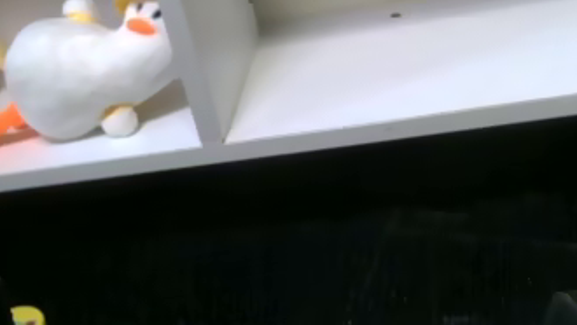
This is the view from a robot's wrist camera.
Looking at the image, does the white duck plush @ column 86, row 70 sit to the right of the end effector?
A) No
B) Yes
A)
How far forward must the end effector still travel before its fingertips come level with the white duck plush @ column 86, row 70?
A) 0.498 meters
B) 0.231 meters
B)
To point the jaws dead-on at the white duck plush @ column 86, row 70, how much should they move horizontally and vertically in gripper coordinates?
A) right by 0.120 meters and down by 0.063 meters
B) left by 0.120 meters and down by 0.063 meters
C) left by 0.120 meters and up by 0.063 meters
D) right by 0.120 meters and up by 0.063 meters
B)
